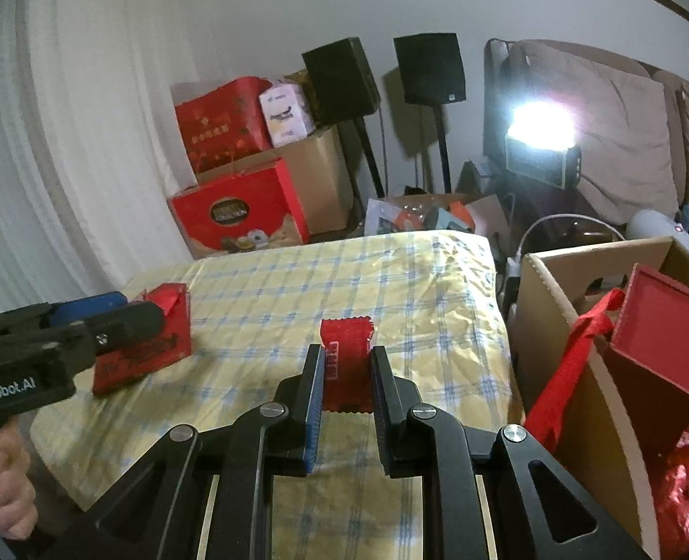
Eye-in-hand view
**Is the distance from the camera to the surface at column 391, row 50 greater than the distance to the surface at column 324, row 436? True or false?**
True.

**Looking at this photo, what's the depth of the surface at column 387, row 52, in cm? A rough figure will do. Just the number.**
78

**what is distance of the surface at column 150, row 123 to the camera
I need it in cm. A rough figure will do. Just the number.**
57

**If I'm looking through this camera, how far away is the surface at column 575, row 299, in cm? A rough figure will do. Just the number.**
25

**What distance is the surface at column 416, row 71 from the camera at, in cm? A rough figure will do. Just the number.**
68

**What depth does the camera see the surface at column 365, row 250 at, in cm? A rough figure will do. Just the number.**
36

